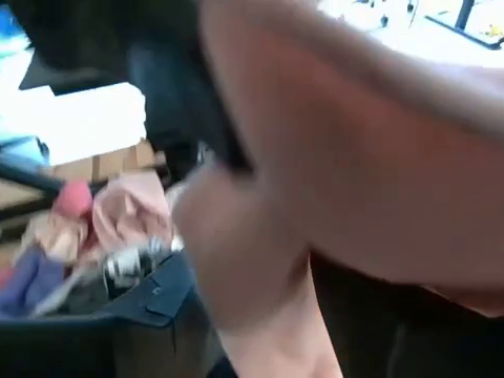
If this photo were cut into a left photo and a right photo, which one, left or right, would the purple garment at (38, 276) mostly be missing from?
[A] left
[B] right
=> [B]
Compared with the spot now at the image centre, does the pink garment at (131, 211) slip out of the picture later or earlier when the camera turns right?
[A] later
[B] earlier
=> [B]
